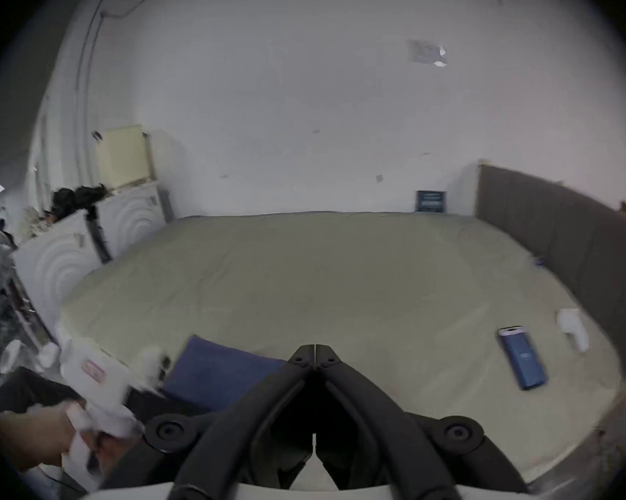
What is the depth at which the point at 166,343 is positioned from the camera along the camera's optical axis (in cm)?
37.1

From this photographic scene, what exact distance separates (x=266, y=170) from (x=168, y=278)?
866 mm

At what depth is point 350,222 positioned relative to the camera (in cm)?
98.1

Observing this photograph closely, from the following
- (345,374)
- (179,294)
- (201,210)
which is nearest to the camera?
(345,374)

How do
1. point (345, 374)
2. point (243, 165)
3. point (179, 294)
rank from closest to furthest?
point (345, 374) < point (179, 294) < point (243, 165)

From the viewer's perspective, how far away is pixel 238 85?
3.262ft

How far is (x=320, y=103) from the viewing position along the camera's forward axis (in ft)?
3.23

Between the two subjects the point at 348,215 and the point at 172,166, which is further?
the point at 172,166

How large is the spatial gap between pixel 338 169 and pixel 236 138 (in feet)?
2.24

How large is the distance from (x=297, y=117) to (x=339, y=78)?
0.33 metres

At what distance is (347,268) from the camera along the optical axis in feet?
1.99

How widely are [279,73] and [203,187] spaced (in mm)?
936

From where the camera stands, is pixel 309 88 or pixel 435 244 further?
pixel 309 88

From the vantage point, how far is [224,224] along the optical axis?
1.15 meters

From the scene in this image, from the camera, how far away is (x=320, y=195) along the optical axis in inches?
48.17

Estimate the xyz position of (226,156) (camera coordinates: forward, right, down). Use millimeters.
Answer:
(1225, -570, -622)

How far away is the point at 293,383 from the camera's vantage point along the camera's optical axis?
73 mm

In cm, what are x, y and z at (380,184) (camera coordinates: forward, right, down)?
(112.4, 38.7, -37.8)

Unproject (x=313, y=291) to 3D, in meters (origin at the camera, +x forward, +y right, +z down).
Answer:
(0.519, 0.002, 0.105)

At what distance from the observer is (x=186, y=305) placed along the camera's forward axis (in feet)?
1.62

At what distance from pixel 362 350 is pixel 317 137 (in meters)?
1.10

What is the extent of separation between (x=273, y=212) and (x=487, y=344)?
128.3cm

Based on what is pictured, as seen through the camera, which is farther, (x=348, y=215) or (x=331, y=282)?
(x=348, y=215)
